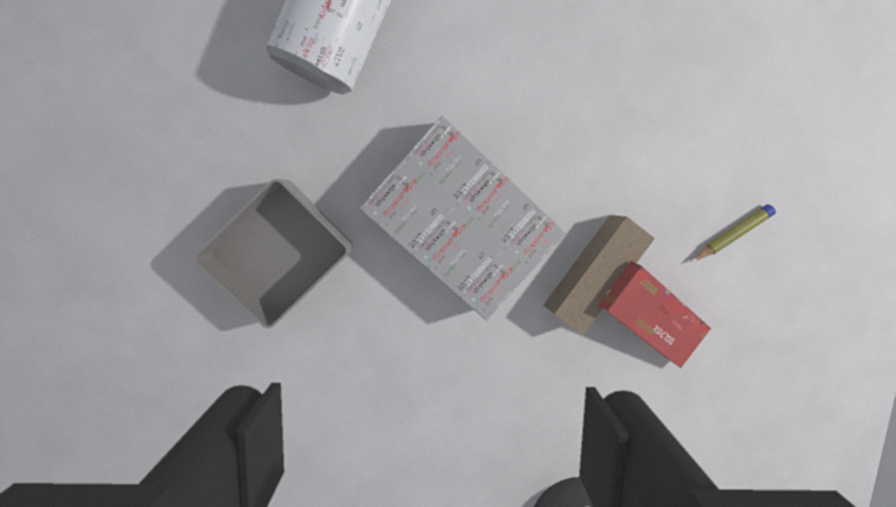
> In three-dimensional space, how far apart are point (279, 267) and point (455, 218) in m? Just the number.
0.155
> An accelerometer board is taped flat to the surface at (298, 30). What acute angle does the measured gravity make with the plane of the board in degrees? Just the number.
73
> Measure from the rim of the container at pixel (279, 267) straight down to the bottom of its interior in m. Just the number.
0.034
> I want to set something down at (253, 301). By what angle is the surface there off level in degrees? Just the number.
89
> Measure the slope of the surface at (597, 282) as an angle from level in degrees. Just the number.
0
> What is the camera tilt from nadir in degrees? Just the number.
9
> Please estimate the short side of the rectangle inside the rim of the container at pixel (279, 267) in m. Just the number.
0.076
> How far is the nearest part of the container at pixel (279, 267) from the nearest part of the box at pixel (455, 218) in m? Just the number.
0.027
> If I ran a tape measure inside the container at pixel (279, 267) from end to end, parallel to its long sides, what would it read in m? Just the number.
0.087
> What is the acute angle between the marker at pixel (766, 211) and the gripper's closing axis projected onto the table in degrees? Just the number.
34
